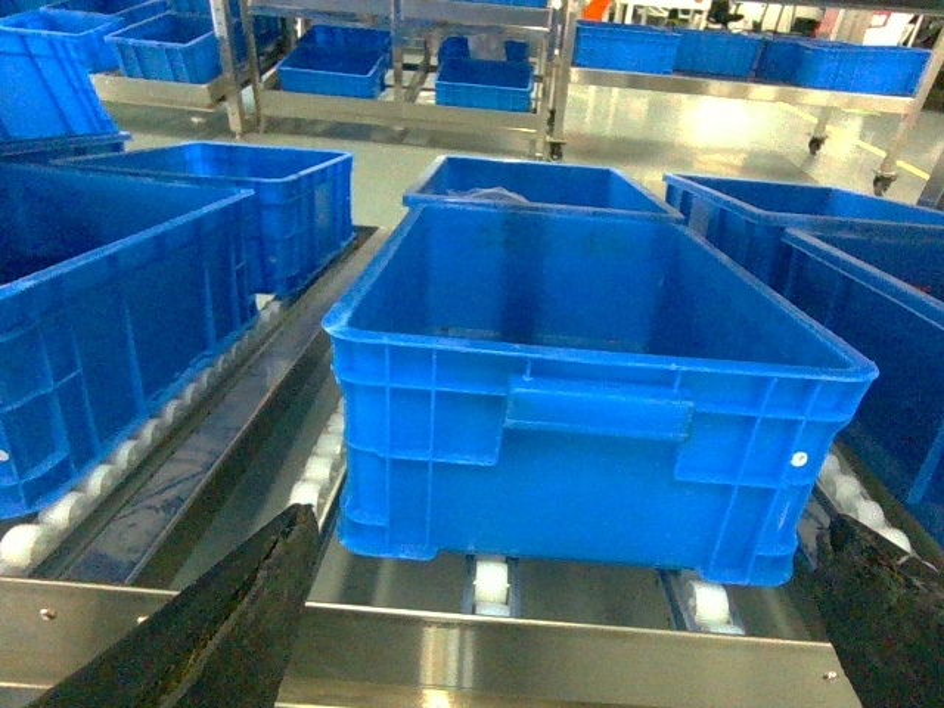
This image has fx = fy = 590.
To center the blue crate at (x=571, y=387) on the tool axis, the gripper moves 0.033 meters to the right and 0.093 meters down.
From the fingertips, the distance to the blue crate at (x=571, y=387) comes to 0.209 meters.
